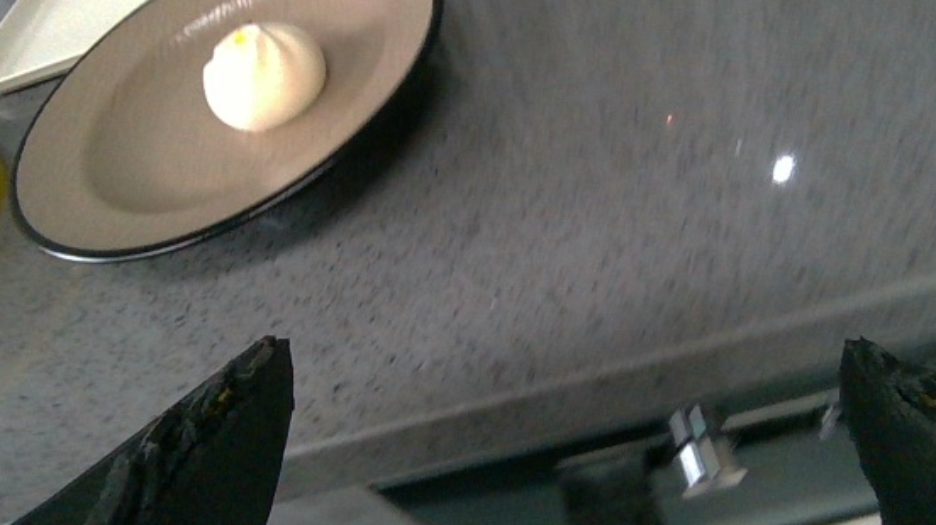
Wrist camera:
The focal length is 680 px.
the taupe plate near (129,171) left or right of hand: Left.
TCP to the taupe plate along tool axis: 22 cm.
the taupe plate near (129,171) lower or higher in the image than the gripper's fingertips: Higher.
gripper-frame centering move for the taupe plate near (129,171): 19 cm left, 8 cm down.
